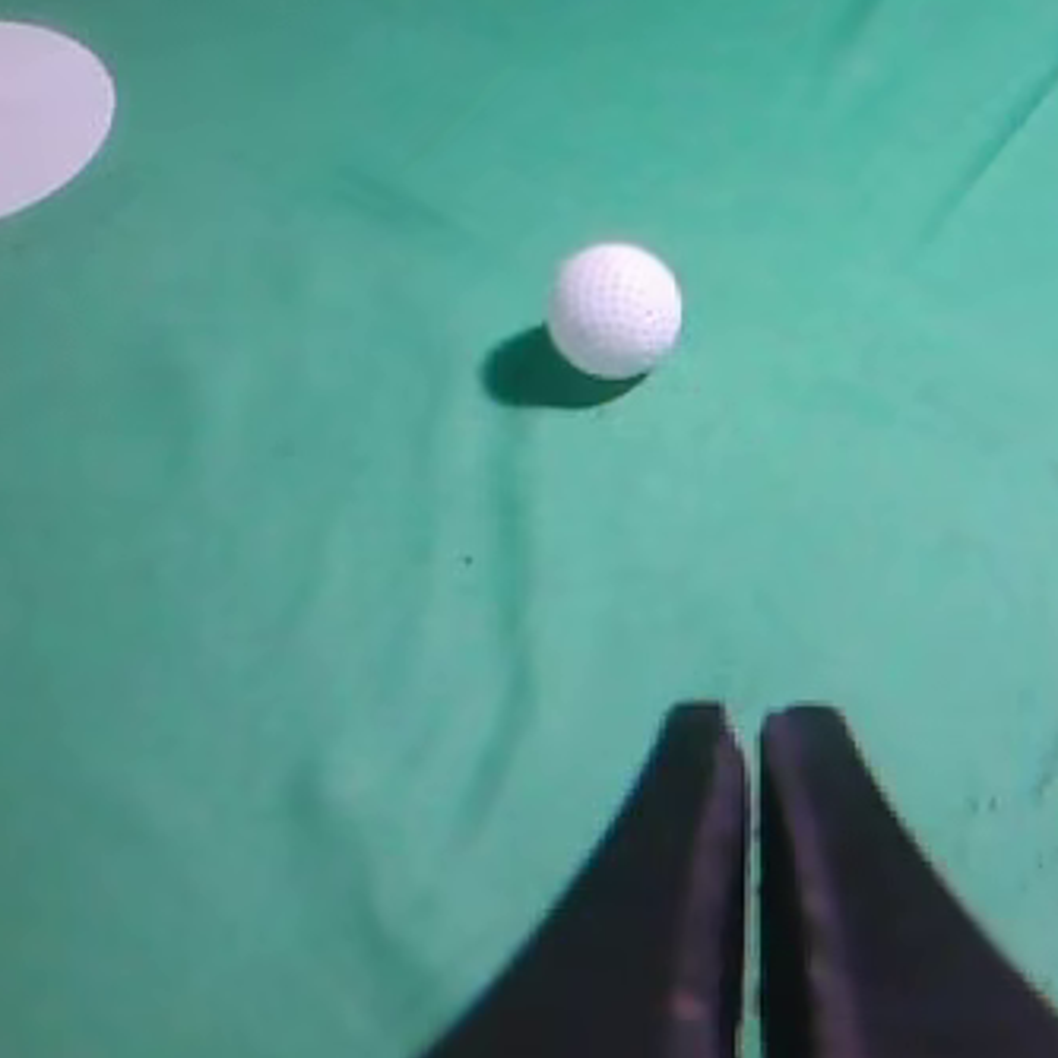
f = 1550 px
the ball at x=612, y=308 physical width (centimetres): 3.7
